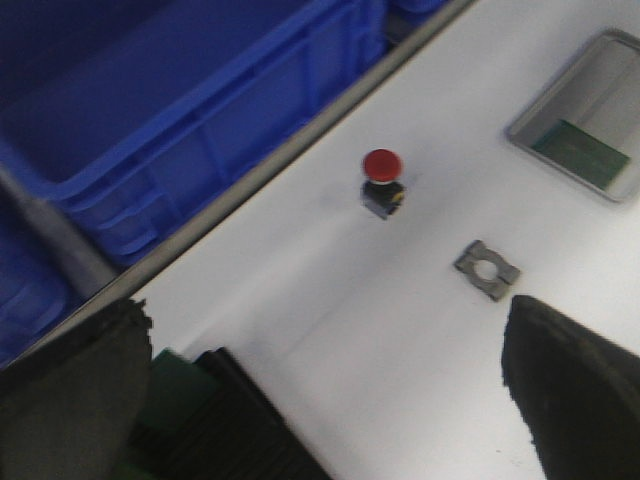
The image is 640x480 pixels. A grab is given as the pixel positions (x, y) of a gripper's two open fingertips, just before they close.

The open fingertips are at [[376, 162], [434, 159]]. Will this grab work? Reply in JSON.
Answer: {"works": false, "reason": "finger_hits_object"}

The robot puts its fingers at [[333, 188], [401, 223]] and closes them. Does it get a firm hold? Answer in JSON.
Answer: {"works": false, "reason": "slips"}

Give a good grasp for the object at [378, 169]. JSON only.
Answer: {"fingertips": [[352, 180], [411, 181]]}

